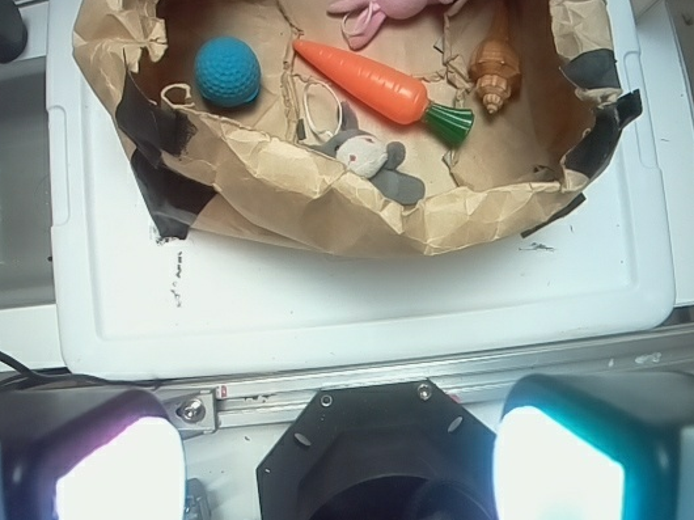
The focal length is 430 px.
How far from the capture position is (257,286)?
28.8cm

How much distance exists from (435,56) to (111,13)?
21.1cm

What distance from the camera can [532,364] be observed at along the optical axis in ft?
0.973

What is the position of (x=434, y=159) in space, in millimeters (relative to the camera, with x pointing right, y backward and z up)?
(59, -293, 68)

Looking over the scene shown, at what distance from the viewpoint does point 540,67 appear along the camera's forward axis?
278 millimetres

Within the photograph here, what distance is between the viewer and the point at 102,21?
18.0 cm

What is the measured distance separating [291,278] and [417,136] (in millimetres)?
127

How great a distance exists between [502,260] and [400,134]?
109mm

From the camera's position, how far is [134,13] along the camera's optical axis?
184 millimetres

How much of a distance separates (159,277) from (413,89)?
0.208 meters

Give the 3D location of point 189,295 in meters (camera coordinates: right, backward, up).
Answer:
(-0.106, -0.286, -0.024)

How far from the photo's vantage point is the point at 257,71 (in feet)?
0.882

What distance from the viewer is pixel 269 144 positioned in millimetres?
177

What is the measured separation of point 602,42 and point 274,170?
15.8 centimetres

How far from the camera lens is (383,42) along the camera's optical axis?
303mm

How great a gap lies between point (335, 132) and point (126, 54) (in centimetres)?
13.4

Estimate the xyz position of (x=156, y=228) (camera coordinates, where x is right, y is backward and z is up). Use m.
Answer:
(-0.129, -0.286, 0.021)

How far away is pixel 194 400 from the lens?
0.931 ft
